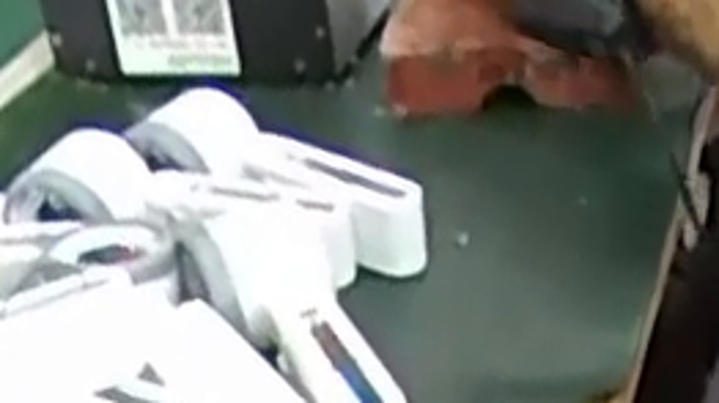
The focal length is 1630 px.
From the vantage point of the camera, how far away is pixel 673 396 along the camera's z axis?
1.111m

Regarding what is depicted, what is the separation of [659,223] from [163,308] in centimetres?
27.3

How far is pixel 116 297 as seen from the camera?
63.2 centimetres

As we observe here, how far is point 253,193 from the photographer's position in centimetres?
75.1

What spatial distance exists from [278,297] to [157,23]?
0.349 m

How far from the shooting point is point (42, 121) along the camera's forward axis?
0.984 m

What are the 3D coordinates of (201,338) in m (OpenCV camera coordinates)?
(-0.064, 0.055, 0.659)

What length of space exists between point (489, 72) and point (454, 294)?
175 millimetres

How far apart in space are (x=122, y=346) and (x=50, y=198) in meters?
0.159

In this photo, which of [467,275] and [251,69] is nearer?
[467,275]

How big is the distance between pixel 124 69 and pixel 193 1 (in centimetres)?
7.2

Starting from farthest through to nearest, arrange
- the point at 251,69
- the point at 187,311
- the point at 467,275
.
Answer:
the point at 251,69 > the point at 467,275 > the point at 187,311

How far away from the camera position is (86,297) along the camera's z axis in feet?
2.038

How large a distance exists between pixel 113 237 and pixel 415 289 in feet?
0.459

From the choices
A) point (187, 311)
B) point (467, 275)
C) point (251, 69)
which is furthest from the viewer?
point (251, 69)

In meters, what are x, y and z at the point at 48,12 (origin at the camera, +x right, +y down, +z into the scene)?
(-0.193, -0.117, 1.005)

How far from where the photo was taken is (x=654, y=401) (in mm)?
1116

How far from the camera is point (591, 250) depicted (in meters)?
0.855

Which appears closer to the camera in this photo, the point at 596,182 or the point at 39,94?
the point at 596,182

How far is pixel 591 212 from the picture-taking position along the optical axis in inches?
32.81

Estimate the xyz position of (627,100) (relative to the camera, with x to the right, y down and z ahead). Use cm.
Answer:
(14.1, -5.4, 86.2)

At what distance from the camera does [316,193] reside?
74.5 centimetres
